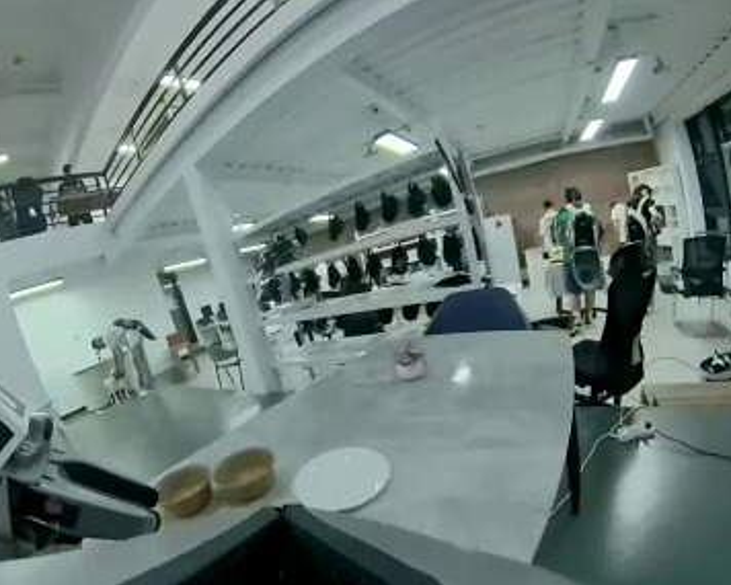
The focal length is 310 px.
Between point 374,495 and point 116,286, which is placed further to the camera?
point 116,286

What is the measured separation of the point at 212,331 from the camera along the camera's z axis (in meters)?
4.498

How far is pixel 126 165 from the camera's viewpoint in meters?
3.470

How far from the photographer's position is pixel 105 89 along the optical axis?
2.757 metres

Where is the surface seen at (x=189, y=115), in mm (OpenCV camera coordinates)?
(-1423, -1636, 2348)

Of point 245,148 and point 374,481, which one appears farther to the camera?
point 245,148

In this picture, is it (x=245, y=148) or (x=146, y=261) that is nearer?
(x=245, y=148)

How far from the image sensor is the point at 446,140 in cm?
178.2

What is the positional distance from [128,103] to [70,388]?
14.056 feet

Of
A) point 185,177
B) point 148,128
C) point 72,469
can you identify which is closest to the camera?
point 72,469

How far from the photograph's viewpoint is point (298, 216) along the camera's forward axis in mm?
2636

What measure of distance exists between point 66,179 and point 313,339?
4.467m

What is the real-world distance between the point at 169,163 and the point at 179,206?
922 mm

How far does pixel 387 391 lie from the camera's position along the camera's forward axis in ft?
2.470

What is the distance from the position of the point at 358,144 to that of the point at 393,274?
2.309 metres

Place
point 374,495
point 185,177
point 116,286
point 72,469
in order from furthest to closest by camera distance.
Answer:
point 116,286, point 185,177, point 374,495, point 72,469

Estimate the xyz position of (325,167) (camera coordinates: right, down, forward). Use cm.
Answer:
(-53.3, -187.4, 460.5)

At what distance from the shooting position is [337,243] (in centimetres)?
291.7

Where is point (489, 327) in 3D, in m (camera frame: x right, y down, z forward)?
(0.467, 0.119, 1.178)

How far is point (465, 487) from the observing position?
1.228ft

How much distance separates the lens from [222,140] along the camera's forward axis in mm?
2458

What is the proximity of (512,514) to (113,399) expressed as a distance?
17.853 feet

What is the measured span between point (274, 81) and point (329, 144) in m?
1.912
